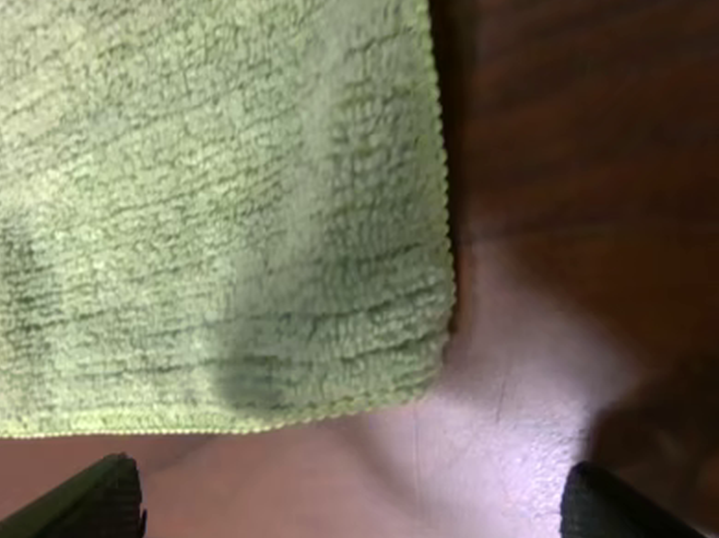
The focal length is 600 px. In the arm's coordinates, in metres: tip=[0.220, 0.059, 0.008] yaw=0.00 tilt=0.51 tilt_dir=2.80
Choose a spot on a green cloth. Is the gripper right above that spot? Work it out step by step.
Green cloth: pixel (106, 187)
Spot straight below the gripper: (401, 444)
Error right in the picture ≈ -0.069 m
Error up in the picture ≈ 0.045 m
Picture right, in the arm's axes = (cos(yaw), sin(yaw)) = (cos(0.00), sin(0.00)) = (1.000, 0.000)
Picture up, in the arm's axes = (-sin(yaw), cos(yaw)) = (0.000, 1.000)
Move = error right * picture right + error up * picture up = -0.069 * (1.000, 0.000) + 0.045 * (0.000, 1.000) = (-0.069, 0.045) m
Goal = tip + move = (0.220, 0.059) + (-0.069, 0.045) = (0.151, 0.104) m
Length of the move = sqrt((-0.069)^2 + 0.045^2) = 0.082 m
Lined up (within 0.02 m)? 0.082 >= 0.02, so no
